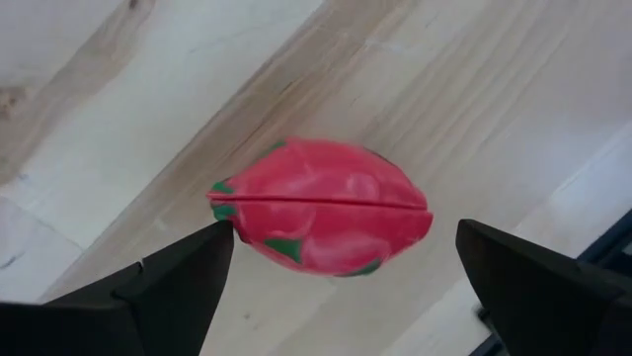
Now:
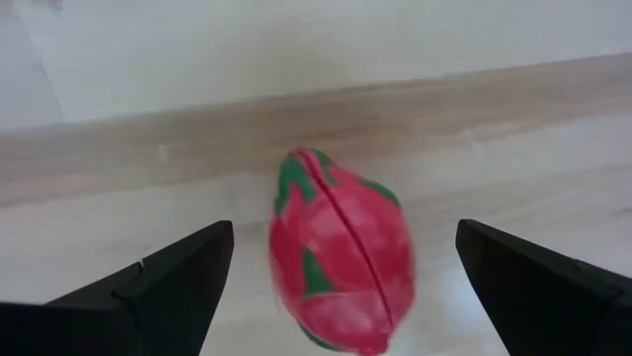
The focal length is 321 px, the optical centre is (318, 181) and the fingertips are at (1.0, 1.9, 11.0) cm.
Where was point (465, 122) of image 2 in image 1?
[360, 34]
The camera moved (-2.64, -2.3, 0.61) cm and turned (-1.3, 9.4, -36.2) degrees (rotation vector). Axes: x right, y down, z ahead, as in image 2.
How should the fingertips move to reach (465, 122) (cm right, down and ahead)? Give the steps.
Match in image 1: (360, 34)
Lens distortion: small
Without the rotation = (360, 34) rotated by (1.3, -9.4, 36.2) degrees = (390, 67)
Shift in x = 390 - 465 = -75 px
Pixels from centre = 390 - 318 = 72 px
Depth = (focal length · move right - pixels from centre · move ahead) / shift = (321 · (-2.64) - 72 · 0.61) / (-75) = (-847.44 - 43.92) / (-75) = -891.36 / (-75) = 11.9 cm
Right of the camera = (x - centre x) · depth / focal length = (465 - 318) · 11.9 / 321 = 5.4 cm
Down from the camera = (y - centre y) · depth / focal length = (122 - 181) · 11.9 / 321 = -2.2 cm
Offset = (right, down, depth) - fingertips = (5.4, -2.2, 11.9) - (1.0, 1.9, 11.0) = (4.4, -4.1, 0.9) cm
Is that point where the fingertips would close? no
